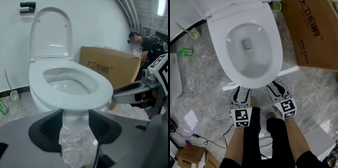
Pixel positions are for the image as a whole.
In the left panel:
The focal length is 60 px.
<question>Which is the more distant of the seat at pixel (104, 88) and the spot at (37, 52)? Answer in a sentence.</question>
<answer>Of the seat at pixel (104, 88) and the spot at (37, 52), the one farther from the camera is the spot at (37, 52).</answer>
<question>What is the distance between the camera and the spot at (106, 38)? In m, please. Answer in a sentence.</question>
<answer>From the lens, the spot at (106, 38) is about 1.13 m away.</answer>
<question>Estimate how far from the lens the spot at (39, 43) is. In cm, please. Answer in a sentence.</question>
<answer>The camera is separated from the spot at (39, 43) by 31 cm.</answer>
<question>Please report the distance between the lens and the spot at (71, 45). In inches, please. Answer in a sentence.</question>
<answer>The range from the camera to the spot at (71, 45) is 19 in.</answer>
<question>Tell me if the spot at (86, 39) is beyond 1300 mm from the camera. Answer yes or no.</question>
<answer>no</answer>
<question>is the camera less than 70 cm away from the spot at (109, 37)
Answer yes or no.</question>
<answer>no</answer>
